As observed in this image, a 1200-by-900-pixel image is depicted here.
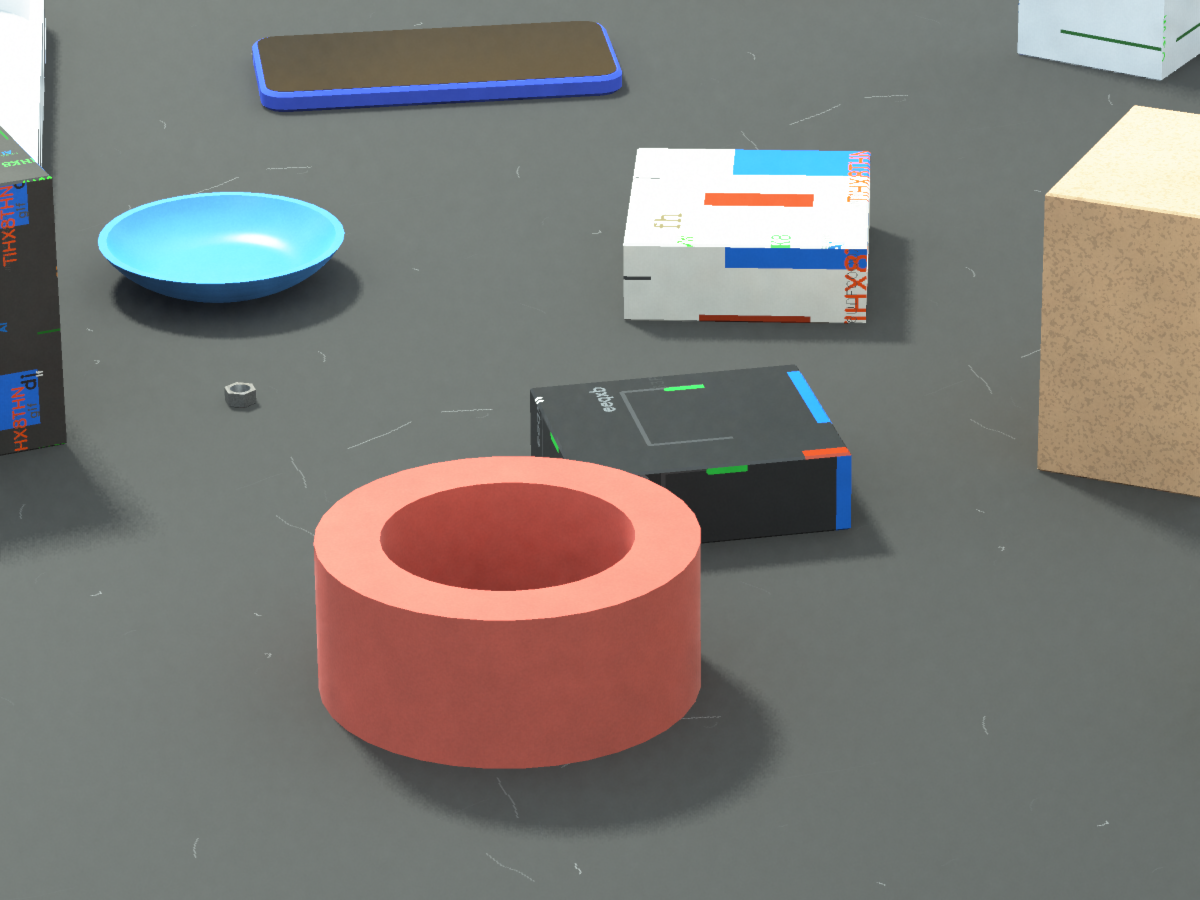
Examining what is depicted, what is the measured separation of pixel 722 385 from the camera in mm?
1713

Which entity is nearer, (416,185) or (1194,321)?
(1194,321)

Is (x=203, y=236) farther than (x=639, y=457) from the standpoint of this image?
Yes

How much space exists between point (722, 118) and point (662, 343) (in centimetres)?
22.2

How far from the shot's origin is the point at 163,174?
1.967 meters

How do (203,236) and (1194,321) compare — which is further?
(203,236)

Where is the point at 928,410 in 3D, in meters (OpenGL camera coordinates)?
(0.110, 0.013, -1.760)

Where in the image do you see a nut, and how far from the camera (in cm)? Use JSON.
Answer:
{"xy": [240, 395], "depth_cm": 176.5}

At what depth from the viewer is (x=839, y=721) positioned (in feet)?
5.093

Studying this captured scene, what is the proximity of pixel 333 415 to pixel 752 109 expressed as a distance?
1.069 feet

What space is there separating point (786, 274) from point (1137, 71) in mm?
286

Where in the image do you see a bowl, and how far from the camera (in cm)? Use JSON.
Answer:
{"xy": [221, 245], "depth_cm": 189.0}

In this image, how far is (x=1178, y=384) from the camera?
1.681 metres

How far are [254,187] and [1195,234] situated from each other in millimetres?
434

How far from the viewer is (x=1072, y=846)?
1.481 metres

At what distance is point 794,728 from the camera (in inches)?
60.96

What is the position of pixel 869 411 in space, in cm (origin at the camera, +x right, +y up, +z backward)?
(9.0, 1.3, -176.0)

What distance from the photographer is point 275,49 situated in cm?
206.7

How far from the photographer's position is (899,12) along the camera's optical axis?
212.6 cm
